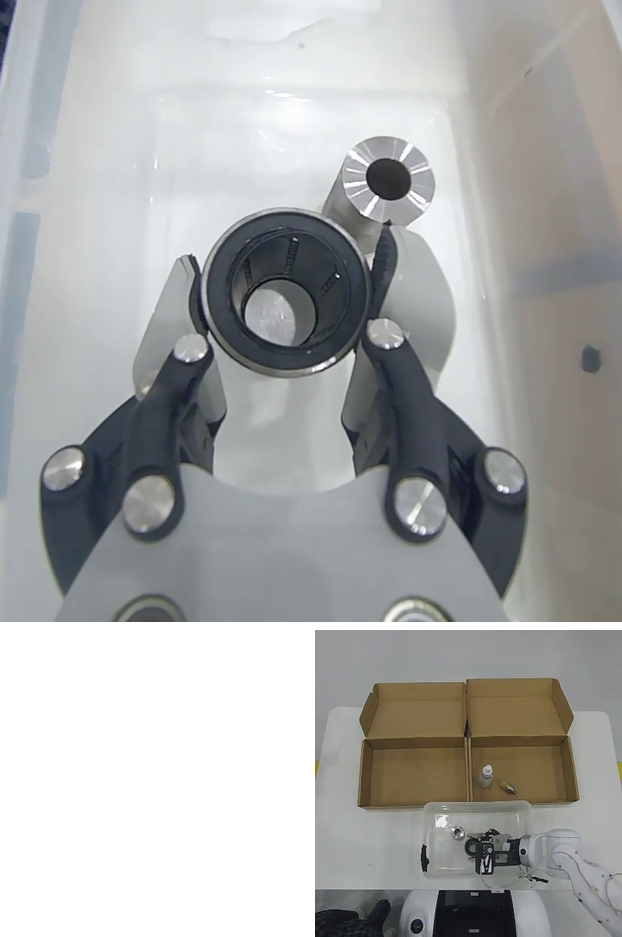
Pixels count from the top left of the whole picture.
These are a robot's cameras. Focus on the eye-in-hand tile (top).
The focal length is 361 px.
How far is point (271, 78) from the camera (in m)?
0.197
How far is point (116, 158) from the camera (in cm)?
16.2
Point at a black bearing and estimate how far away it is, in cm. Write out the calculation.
Position in the image: (226, 280)
Edges: (286, 207), (286, 377)
Apparent span = 377 - 207 = 170 px
Physical span: about 5.1 cm
Depth = focal length * physical span / apparent span = 361 * 5.1 / 170 = 10.8 cm
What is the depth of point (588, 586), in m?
0.126
